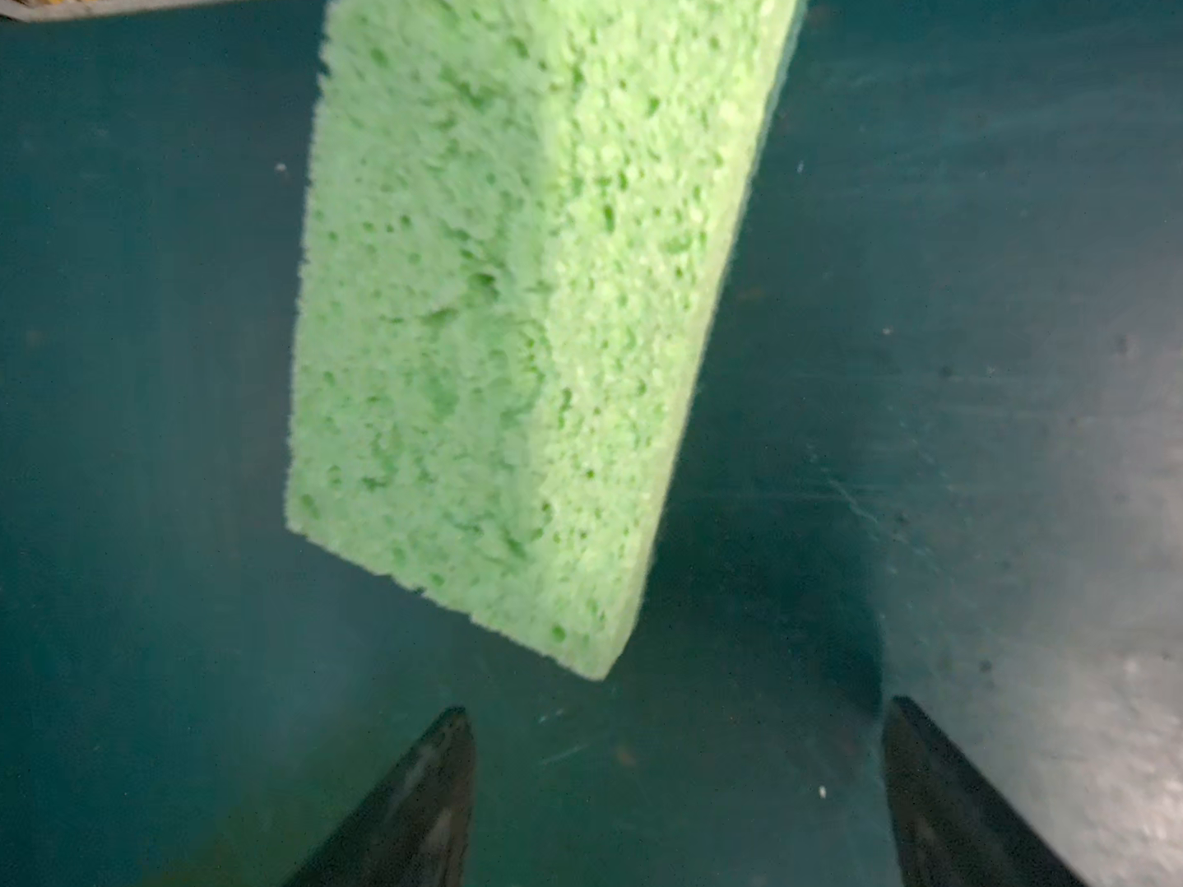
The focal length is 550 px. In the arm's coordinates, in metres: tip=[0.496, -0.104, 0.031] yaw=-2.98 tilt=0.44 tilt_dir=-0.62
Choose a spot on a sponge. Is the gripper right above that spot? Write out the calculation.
Sponge: at (544, 109)
Where the gripper would land: (688, 674)
Error right in the image ≈ -0.016 m
Error up in the image ≈ 0.093 m
Image right, in the arm's axes = (cos(yaw), sin(yaw)) = (cos(-2.98), sin(-2.98)) = (-0.987, -0.161)
Image up, in the arm's axes = (-sin(yaw), cos(yaw)) = (0.161, -0.987)
Move = error right · image right + error up · image up = -0.016 · (-0.987, -0.161) + 0.093 · (0.161, -0.987) = (0.031, -0.089) m
Goal = tip + move = (0.496, -0.104) + (0.031, -0.089) = (0.527, -0.193) m
Length of the move = √(0.031² + (-0.089)²) = 0.094 m
Lined up (within 0.02 m)? 0.094 ≥ 0.02, so no
